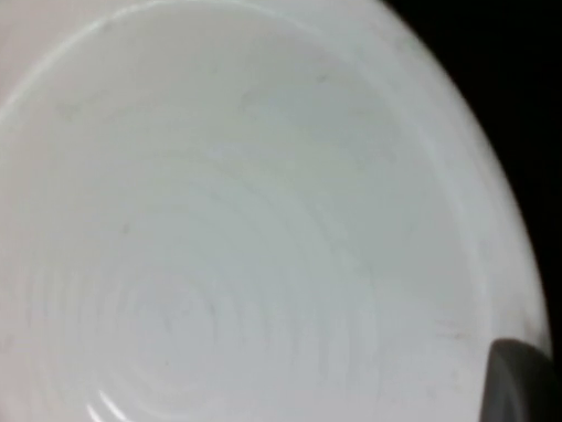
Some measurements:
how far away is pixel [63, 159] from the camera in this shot The camera is 191 millimeters from pixel [63, 159].
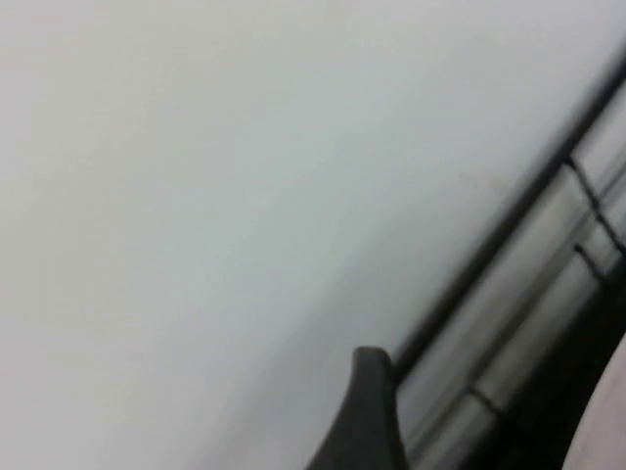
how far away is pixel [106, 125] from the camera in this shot The camera is 156 millimeters from pixel [106, 125].
